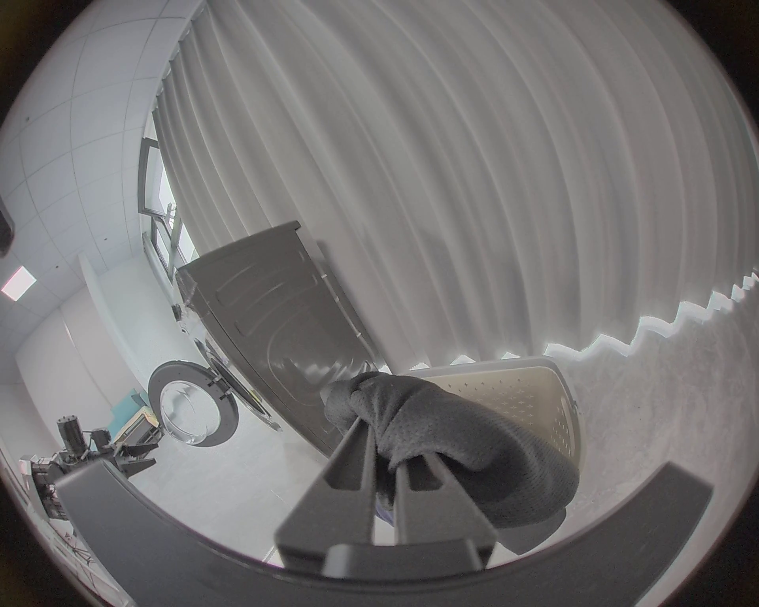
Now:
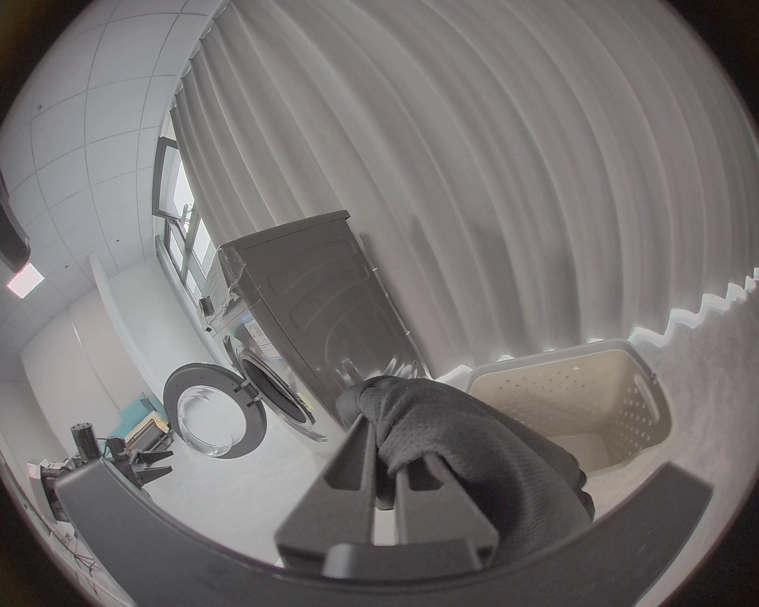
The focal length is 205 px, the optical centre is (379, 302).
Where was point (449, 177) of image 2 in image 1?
[398, 184]
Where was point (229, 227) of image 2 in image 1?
[207, 230]
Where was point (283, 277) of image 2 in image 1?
[230, 291]
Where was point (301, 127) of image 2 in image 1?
[262, 137]
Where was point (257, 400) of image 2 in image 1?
[229, 393]
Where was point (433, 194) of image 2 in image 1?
[381, 202]
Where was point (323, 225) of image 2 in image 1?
[271, 239]
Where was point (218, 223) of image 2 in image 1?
[198, 225]
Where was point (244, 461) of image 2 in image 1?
[224, 451]
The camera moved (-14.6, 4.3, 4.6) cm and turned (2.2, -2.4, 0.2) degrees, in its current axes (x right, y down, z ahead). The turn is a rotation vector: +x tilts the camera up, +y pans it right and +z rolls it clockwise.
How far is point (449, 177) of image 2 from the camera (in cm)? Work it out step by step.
Match in image 1: (398, 184)
Lens distortion: too large to triangulate
Depth ≈ 60.9 cm
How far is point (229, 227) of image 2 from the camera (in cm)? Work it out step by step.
Match in image 1: (207, 230)
Lens distortion: too large to triangulate
Depth ≈ 111.3 cm
